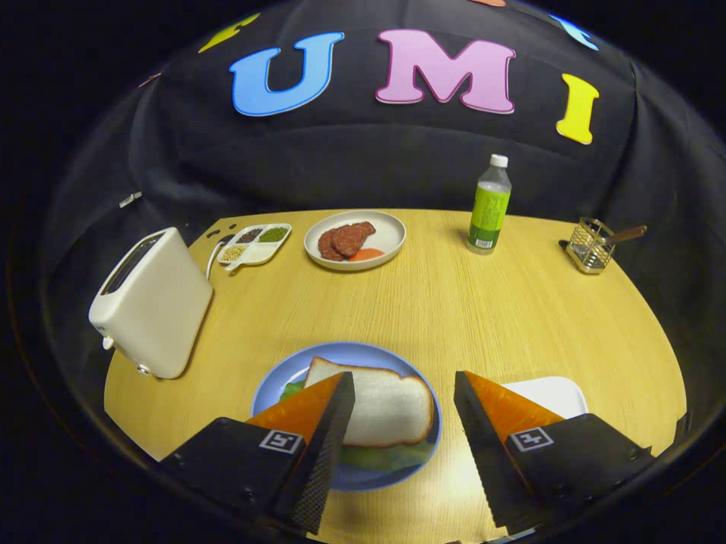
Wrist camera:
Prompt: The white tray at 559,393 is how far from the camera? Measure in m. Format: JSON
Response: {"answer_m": 0.196}

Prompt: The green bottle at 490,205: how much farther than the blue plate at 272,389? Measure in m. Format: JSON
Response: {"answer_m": 0.133}

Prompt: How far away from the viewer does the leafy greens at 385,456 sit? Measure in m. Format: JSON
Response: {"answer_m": 0.165}

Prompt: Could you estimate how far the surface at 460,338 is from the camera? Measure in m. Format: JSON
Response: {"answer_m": 0.301}

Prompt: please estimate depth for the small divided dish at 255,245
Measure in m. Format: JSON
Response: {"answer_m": 0.514}

